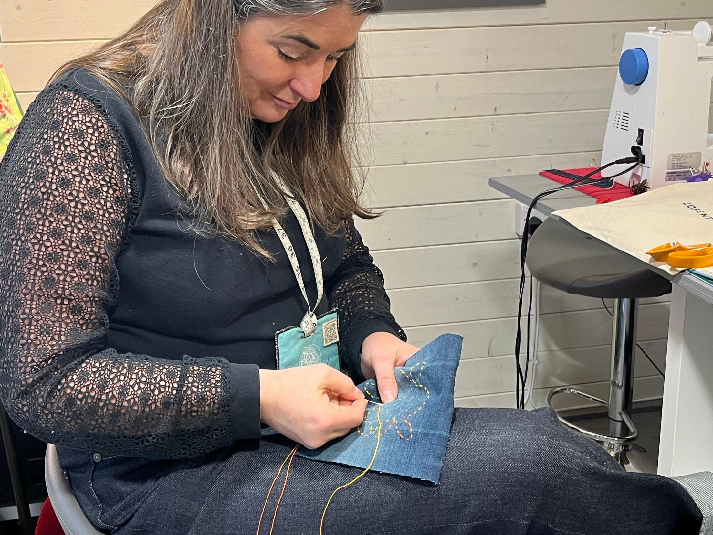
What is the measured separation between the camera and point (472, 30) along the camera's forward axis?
248 centimetres

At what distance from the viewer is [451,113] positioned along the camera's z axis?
254 centimetres

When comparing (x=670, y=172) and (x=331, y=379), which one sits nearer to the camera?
(x=331, y=379)

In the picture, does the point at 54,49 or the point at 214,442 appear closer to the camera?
the point at 214,442

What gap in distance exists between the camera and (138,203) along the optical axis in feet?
3.63

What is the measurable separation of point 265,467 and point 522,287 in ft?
5.12

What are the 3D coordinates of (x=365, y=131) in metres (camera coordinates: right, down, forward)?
(0.03, -0.37, 2.46)

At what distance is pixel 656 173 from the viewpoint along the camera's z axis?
1.94 metres

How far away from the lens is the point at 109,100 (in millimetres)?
1089

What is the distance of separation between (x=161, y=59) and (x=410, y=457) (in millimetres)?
591

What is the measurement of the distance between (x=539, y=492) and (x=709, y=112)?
1836 mm

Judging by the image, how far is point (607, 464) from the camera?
110cm

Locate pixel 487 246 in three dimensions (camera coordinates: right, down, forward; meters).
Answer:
(0.39, -0.06, 2.68)

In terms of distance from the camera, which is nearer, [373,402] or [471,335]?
[373,402]

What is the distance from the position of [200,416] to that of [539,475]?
0.40 metres

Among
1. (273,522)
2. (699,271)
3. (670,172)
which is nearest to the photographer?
(273,522)

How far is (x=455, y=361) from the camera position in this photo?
1.14 m

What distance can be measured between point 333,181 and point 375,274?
20 cm

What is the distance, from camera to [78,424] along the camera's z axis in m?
1.00

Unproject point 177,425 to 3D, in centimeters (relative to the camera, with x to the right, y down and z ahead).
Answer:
(-20, 18, 103)

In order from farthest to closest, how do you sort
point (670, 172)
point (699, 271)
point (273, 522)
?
point (670, 172), point (699, 271), point (273, 522)

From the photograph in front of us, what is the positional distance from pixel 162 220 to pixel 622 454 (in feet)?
5.13

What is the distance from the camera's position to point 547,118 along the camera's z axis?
2.61 meters
